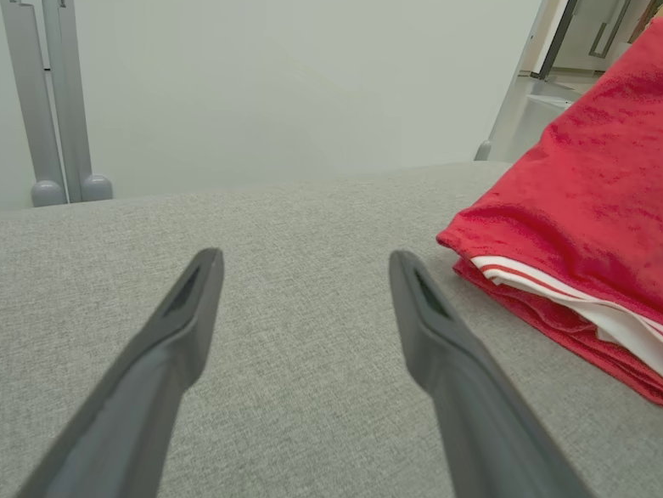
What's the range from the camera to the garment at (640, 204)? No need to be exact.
26 cm.
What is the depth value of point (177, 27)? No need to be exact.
56 cm.
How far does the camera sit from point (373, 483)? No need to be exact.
17 cm.
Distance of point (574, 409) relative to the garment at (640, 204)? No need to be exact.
13 cm.
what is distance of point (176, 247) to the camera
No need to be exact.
27 cm.
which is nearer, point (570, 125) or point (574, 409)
Point (574, 409).
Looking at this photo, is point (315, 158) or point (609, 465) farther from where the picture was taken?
Point (315, 158).
